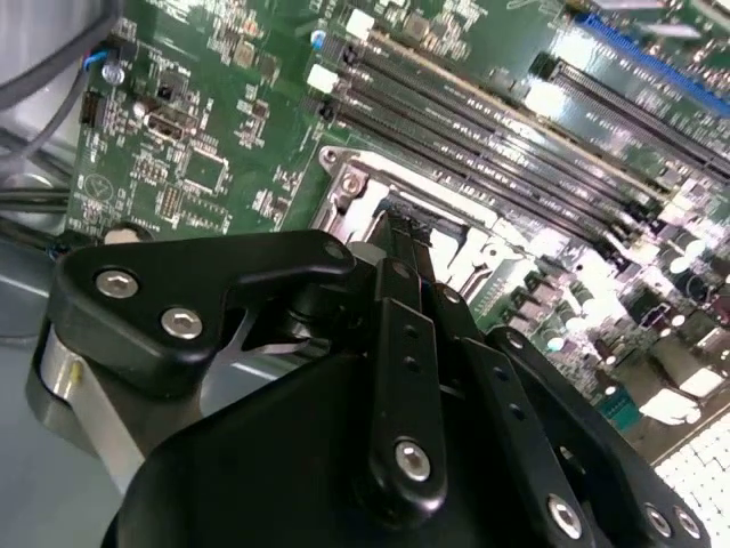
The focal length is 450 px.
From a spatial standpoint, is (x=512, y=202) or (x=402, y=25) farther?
(x=512, y=202)

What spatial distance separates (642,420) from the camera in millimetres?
240

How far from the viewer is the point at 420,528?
0.06 metres

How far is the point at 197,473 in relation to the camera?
0.06m

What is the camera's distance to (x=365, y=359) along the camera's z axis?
0.293ft

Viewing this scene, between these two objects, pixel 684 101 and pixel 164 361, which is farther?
pixel 684 101

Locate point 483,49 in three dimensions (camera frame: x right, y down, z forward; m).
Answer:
(0.044, -0.081, 0.164)

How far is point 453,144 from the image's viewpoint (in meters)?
0.18

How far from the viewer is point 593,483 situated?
0.09m

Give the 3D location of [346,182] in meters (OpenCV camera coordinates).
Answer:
(-0.007, -0.037, 0.186)

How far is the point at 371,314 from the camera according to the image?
0.330 feet

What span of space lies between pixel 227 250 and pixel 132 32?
0.12 m

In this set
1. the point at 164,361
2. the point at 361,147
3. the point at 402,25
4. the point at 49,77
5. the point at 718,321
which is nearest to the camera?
the point at 164,361

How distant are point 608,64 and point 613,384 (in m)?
0.16

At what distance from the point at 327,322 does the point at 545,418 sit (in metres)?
0.05

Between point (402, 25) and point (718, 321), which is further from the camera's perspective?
point (718, 321)

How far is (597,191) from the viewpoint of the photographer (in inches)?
7.35

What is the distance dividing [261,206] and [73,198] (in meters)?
0.08

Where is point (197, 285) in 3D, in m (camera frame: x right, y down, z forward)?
(-0.030, 0.003, 0.081)

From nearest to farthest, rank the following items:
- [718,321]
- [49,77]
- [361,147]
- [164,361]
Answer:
1. [164,361]
2. [49,77]
3. [361,147]
4. [718,321]

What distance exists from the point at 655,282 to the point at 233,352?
0.674 feet

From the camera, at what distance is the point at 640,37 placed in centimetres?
15.6

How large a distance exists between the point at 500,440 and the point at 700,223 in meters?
0.18
